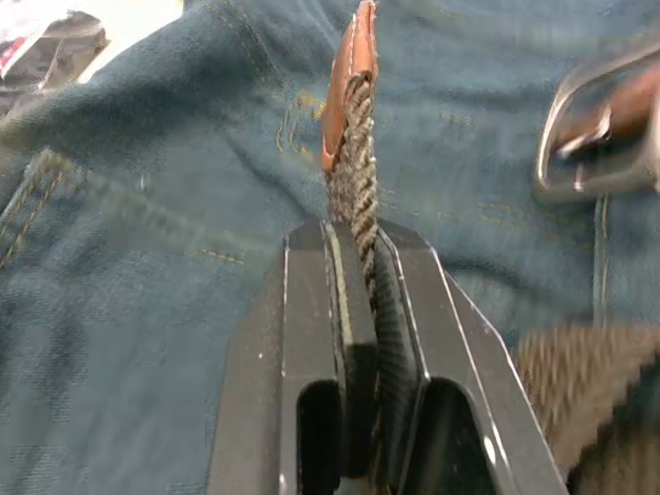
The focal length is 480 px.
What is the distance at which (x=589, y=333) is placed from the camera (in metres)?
0.109

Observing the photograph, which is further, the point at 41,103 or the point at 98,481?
the point at 41,103

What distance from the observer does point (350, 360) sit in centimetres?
6.2

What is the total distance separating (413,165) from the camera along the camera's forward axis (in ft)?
0.526

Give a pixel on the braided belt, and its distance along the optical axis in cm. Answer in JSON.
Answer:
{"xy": [353, 170], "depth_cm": 8.7}

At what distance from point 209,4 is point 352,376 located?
0.198 metres

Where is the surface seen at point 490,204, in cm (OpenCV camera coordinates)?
(4.7, -1.3, 14.2)

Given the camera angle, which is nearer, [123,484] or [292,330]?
[292,330]

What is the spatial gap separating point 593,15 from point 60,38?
36.4cm

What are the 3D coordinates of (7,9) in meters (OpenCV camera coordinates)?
(-0.250, -0.185, 0.355)

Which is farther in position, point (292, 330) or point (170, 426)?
point (170, 426)

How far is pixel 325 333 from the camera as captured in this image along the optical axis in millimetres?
61

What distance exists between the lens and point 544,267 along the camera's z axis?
12.5cm

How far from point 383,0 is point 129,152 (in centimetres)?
14.3

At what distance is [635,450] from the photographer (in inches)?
3.55

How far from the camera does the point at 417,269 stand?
7.1cm

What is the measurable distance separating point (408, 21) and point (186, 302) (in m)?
0.163

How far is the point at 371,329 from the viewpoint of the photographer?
0.208 ft
